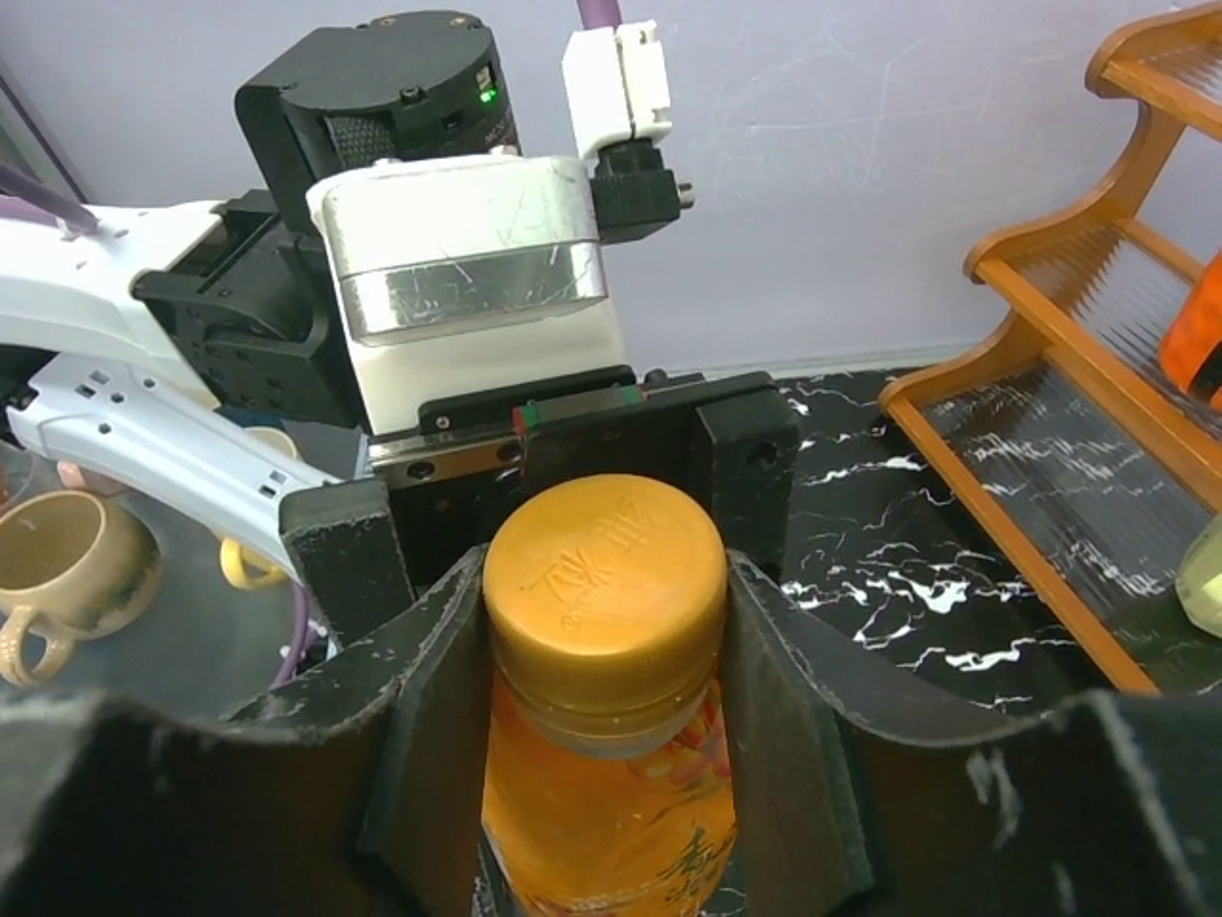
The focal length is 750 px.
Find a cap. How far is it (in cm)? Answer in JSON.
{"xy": [604, 574], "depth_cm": 11.4}
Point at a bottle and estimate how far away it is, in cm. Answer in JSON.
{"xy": [608, 803], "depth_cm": 12.8}
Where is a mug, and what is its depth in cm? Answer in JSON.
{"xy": [79, 558], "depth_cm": 54.9}
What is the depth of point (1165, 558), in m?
0.568
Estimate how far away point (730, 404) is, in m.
0.160
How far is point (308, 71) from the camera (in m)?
0.181
